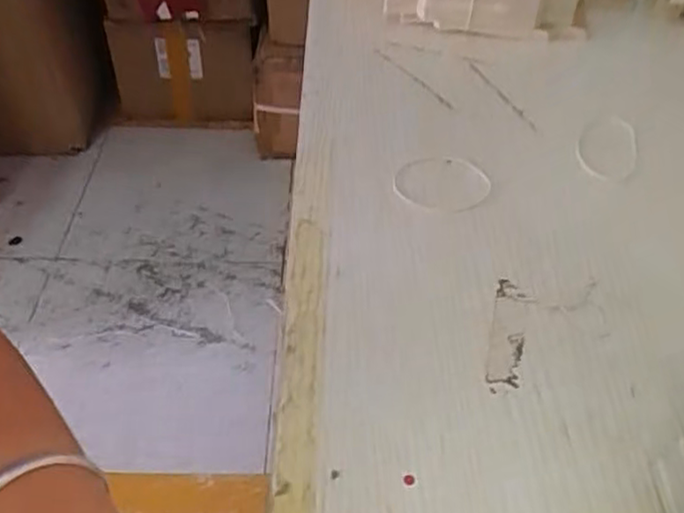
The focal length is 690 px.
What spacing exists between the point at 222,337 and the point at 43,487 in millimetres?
1012

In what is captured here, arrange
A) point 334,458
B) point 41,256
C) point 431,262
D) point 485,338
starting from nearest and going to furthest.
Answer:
point 334,458
point 485,338
point 431,262
point 41,256

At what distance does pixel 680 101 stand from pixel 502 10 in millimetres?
155

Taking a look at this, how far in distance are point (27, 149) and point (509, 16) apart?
1397 mm

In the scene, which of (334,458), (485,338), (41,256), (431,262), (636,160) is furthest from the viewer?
(41,256)

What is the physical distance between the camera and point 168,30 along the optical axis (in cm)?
153.3

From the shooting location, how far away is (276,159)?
1.587 metres

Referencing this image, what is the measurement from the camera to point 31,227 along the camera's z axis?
4.719 feet

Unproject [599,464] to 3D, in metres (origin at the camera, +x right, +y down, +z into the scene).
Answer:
(0.114, 0.092, 0.309)

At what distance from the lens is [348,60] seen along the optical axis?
540 mm

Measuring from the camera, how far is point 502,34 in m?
0.569

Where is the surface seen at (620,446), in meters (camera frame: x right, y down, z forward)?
(0.126, 0.086, 0.316)

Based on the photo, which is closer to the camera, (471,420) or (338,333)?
(471,420)

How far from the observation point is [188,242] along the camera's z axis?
4.655 ft

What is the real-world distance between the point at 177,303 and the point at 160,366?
0.481ft

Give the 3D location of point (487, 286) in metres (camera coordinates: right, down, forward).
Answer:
(0.079, 0.016, 0.375)

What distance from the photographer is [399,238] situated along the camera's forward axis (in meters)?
0.406

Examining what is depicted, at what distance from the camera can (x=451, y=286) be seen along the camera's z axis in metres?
0.378

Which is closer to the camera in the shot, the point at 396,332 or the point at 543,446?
the point at 543,446

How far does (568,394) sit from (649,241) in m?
0.120

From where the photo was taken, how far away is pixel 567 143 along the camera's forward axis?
463 mm

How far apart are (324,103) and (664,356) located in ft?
0.908
